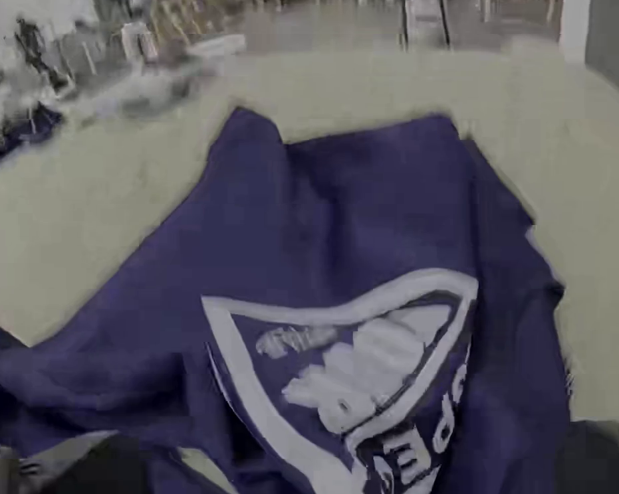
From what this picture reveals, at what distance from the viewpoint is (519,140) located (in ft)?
1.492

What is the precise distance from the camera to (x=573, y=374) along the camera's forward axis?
0.215 m

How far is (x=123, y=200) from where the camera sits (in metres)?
0.501

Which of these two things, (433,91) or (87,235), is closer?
(87,235)

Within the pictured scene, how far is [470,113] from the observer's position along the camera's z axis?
21.06 inches

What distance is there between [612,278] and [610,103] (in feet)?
1.649

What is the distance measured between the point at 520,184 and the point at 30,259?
0.642 metres

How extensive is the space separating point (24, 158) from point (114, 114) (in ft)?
0.943

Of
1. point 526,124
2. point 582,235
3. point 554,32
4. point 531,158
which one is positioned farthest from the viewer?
point 554,32

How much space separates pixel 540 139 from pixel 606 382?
1.232ft

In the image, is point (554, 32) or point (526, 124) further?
point (554, 32)

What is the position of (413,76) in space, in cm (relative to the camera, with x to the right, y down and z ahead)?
(20.8, -35.4, 70.6)

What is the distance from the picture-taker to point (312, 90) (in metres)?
0.704

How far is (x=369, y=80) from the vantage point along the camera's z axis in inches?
27.85

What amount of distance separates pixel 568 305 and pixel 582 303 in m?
0.015

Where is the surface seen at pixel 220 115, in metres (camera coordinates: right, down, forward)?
(-0.173, -0.249, 0.684)

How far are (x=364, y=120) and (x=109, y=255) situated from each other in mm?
406

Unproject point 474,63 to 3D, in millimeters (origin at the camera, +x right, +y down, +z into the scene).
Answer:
(370, -427, 748)

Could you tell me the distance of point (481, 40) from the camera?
2.815 m

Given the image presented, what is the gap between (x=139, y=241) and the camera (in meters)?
0.422

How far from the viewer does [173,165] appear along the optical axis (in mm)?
553

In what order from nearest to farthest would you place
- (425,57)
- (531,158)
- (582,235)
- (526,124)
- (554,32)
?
(582,235)
(531,158)
(526,124)
(425,57)
(554,32)
